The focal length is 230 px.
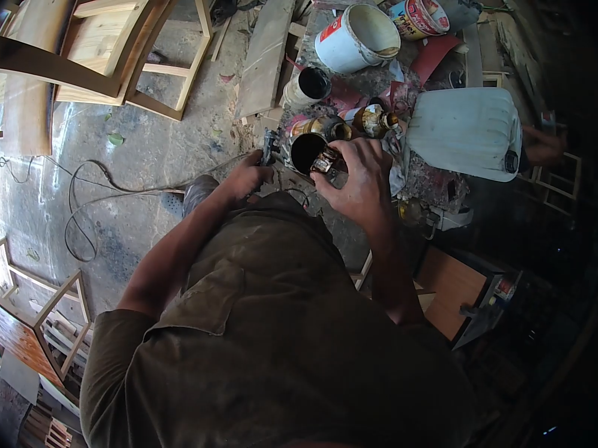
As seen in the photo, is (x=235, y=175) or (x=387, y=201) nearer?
(x=387, y=201)

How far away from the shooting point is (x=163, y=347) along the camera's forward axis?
162 millimetres

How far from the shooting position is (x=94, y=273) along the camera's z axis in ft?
3.614

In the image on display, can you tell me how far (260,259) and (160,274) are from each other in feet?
0.596

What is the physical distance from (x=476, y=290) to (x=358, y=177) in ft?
6.549

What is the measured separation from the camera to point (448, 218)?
1.494 metres

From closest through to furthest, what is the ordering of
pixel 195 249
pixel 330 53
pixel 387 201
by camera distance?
pixel 387 201 → pixel 195 249 → pixel 330 53

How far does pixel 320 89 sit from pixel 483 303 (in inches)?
82.39

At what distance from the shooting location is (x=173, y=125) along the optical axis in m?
1.042

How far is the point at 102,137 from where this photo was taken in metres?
0.925

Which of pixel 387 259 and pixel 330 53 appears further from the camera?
pixel 330 53

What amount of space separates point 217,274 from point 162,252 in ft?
0.445

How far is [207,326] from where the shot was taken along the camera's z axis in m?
0.179

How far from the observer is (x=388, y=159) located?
0.352 meters

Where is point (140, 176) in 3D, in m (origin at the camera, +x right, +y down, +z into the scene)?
(-0.904, -0.273, 1.066)

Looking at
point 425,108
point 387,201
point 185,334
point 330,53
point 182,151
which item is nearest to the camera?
point 185,334

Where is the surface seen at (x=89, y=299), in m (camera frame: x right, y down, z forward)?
(-1.571, 0.580, 1.112)

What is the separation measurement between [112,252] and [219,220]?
130.2 cm

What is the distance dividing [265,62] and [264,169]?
2.479ft

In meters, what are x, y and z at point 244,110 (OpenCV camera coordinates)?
(-0.249, -0.524, 0.950)

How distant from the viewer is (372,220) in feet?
1.082

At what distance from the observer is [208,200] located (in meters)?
0.376
